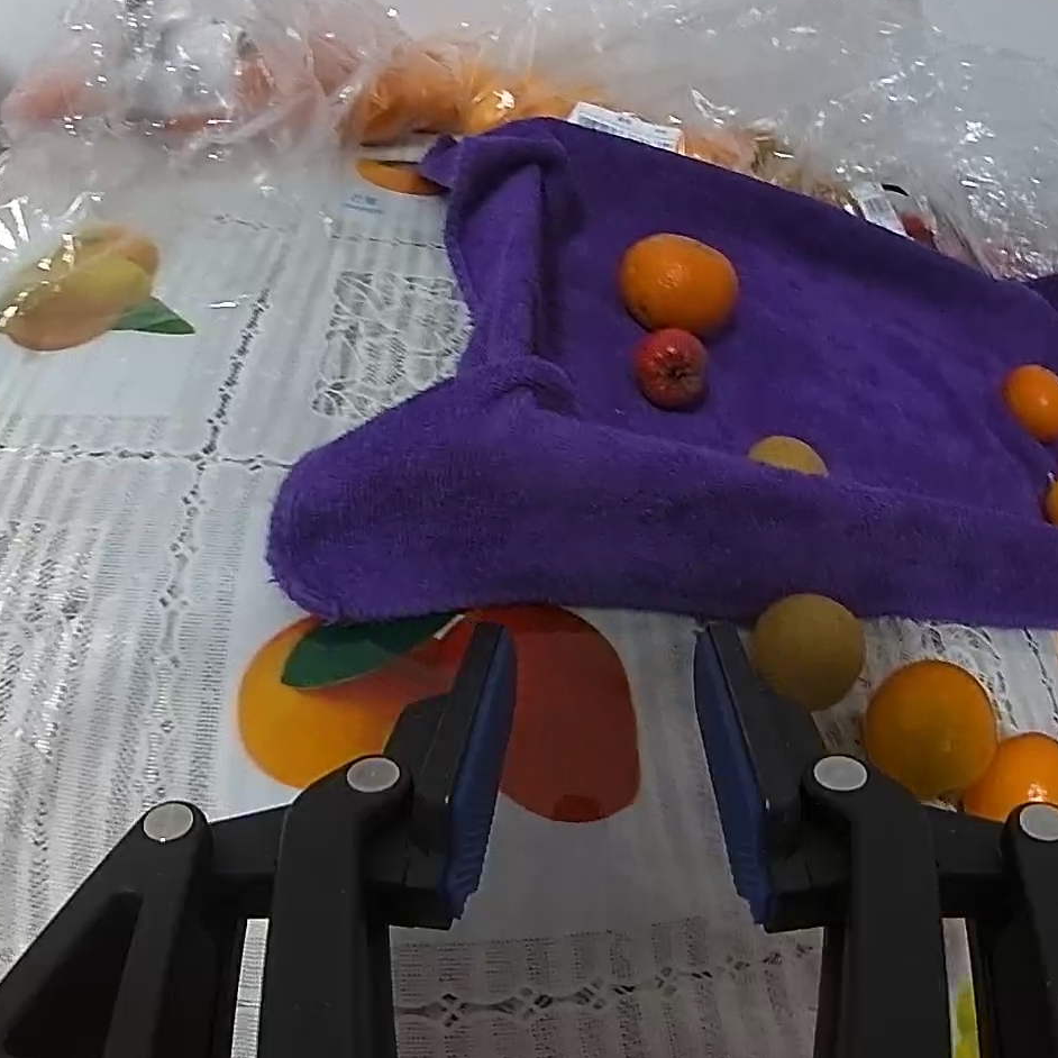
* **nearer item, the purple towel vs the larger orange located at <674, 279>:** The purple towel.
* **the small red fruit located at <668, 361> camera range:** 8 inches.
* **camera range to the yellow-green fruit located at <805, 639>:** 6 inches.
